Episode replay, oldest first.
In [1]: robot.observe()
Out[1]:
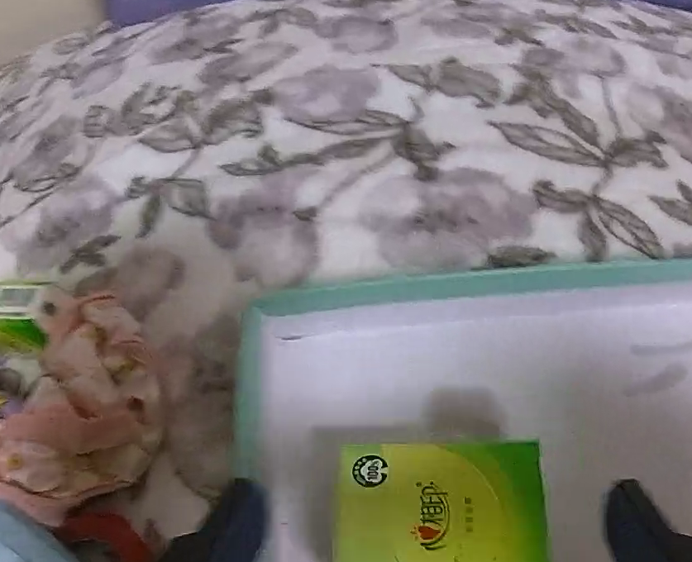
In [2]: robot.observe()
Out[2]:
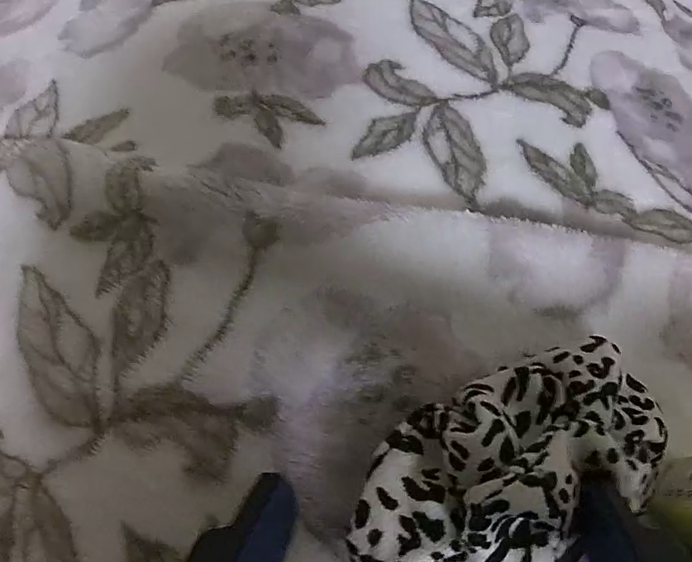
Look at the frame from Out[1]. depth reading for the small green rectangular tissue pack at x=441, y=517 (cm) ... 13.1
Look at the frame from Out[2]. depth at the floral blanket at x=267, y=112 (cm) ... 16.7
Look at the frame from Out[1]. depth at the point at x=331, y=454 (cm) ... 17.0
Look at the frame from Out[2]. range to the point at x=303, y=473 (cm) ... 12.3
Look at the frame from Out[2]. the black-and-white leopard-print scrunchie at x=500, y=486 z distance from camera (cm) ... 9.3
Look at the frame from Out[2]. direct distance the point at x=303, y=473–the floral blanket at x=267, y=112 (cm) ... 11.6
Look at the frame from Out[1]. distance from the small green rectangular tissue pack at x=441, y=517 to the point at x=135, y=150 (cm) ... 24.3
